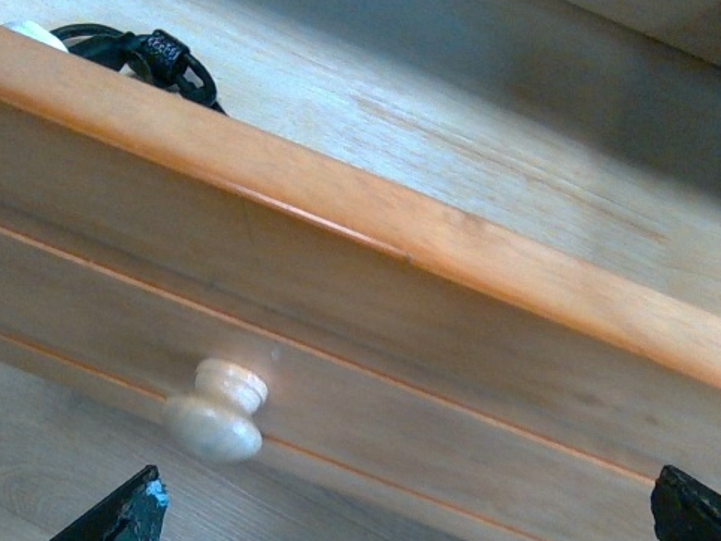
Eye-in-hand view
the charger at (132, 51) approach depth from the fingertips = 6.4 inches.
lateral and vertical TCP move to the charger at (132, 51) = 3.4 inches left / 2.2 inches up.
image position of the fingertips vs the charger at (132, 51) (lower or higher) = Lower.
